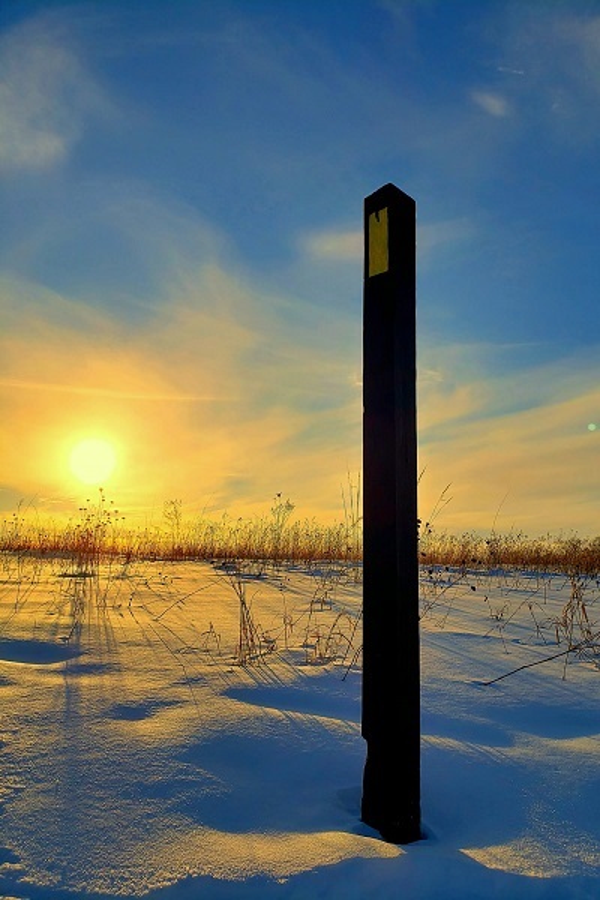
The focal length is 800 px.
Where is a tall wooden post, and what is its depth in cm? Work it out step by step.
Position in the image: (389, 522)
Edges: (389, 185), (393, 842)
Size in the image = sqrt((393 - 389)^2 + (842 - 185)^2) = 657 px
Physical size ≈ 125.0 cm
Depth = focal length * physical size / size in the image = 800 * 125.0 / 657 = 152.2 cm
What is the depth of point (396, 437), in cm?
151.5
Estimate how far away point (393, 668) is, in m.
1.49
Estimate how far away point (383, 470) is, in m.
1.52
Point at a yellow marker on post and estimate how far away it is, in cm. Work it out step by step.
Position in the image: (378, 243)
Edges: (378, 210), (378, 273)
Size in the image = 273 - 210 = 63 px
Physical size ≈ 12.8 cm
Depth = focal length * physical size / size in the image = 800 * 12.8 / 63 = 162.5 cm
